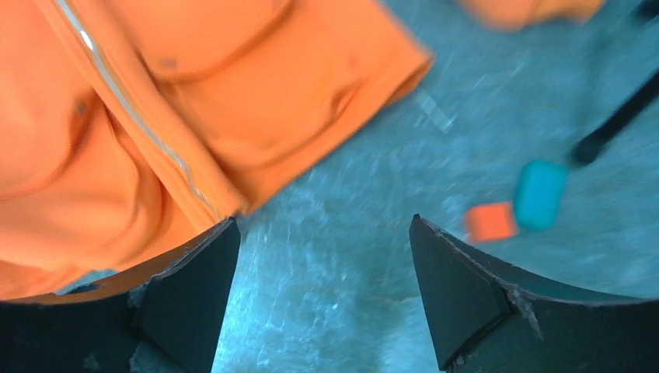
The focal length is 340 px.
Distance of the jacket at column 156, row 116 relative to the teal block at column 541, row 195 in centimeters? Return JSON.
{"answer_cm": 31.8}

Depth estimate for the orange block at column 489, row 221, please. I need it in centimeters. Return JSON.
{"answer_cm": 24.5}

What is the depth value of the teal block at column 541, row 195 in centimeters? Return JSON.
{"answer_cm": 25.7}

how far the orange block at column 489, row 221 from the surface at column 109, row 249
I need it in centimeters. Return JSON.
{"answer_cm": 29.7}

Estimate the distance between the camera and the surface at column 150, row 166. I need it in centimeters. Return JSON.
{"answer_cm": 29.7}

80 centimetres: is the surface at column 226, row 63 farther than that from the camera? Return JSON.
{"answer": false}

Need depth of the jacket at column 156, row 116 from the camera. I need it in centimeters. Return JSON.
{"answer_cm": 28.3}

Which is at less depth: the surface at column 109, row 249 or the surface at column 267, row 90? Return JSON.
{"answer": "surface at column 109, row 249"}

